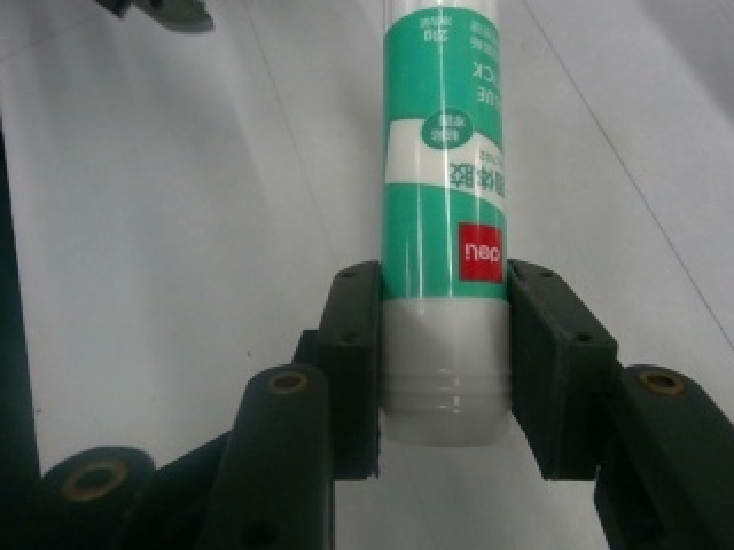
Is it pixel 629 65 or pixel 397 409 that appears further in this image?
pixel 629 65

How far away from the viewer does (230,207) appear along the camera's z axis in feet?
0.560

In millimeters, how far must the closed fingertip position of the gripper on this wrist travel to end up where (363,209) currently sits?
57

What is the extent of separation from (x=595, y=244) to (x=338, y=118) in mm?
93

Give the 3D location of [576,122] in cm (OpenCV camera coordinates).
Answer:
(6.6, -4.8, 15.1)

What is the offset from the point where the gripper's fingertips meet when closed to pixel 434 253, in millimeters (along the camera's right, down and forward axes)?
(-6, -10, -38)

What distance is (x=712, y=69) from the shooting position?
146mm

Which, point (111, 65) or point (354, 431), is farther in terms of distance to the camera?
point (111, 65)

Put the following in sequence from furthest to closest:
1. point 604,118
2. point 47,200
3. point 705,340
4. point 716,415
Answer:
point 47,200 > point 604,118 > point 705,340 > point 716,415

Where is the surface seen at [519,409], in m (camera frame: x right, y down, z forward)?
(0.025, 0.022, 0.079)

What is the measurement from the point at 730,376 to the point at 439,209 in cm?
10.3

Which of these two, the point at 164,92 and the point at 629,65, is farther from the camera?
the point at 164,92

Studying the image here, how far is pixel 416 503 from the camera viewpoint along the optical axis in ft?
0.436

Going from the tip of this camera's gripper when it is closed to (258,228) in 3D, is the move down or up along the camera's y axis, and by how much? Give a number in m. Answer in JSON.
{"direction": "up", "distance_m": 0.022}

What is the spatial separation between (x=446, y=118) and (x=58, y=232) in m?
0.162

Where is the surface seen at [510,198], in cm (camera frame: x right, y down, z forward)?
(4.4, -2.3, 14.9)

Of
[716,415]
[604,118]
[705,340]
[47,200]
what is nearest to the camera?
[716,415]

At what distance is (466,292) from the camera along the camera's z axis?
0.074 m

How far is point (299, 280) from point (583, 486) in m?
0.099

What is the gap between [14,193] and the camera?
0.631 feet

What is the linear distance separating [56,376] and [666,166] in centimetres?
20.1

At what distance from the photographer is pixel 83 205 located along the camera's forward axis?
184 mm

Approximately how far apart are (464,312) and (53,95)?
0.203 meters

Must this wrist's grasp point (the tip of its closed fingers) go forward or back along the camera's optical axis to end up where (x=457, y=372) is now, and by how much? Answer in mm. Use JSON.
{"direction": "back", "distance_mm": 39}

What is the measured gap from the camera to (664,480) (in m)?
0.052

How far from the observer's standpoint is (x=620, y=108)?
0.149 meters

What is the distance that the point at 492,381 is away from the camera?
0.074 meters
